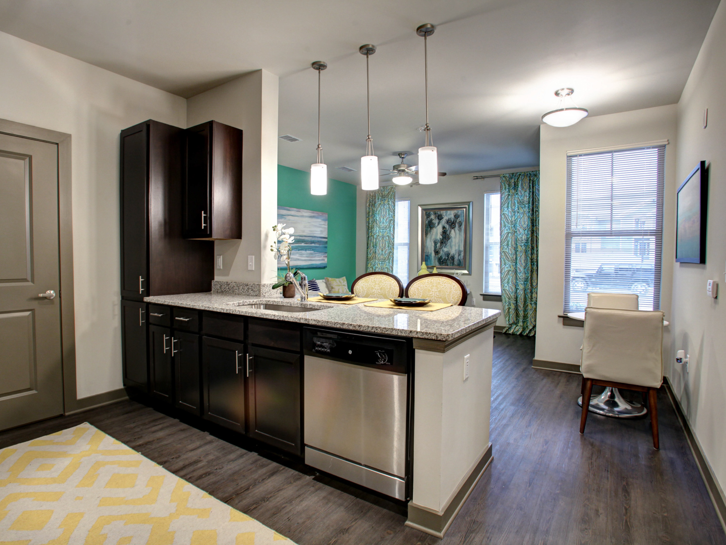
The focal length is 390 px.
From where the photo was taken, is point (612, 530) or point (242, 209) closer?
point (612, 530)

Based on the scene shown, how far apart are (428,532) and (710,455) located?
1.65 m

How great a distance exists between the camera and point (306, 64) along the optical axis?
301 cm

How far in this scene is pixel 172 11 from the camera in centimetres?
232

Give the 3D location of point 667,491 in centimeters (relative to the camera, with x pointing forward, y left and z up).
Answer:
(209, -158, -114)

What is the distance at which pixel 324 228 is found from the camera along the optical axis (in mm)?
7273

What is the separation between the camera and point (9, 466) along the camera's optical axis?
213cm

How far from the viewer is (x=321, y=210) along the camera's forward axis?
285 inches

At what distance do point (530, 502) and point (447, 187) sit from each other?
6.07 meters

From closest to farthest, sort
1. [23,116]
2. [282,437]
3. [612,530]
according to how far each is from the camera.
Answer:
[612,530]
[282,437]
[23,116]

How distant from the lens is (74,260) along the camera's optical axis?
9.63 feet

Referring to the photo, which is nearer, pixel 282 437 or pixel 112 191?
pixel 282 437

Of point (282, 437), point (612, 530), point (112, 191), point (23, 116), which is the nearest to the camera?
point (612, 530)

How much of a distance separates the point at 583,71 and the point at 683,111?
1.15 metres

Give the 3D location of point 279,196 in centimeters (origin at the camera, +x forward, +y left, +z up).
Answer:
(633, 137, 123)

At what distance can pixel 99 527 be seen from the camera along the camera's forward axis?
168 cm

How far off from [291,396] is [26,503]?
133 cm

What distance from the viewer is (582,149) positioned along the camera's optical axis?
13.8 ft

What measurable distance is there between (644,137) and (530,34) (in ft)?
7.05

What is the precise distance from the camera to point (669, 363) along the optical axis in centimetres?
371

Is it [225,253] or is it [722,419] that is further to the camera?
[225,253]

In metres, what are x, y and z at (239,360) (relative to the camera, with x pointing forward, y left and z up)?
(2.38, 0.76, -0.54)

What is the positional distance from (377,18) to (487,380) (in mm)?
2283
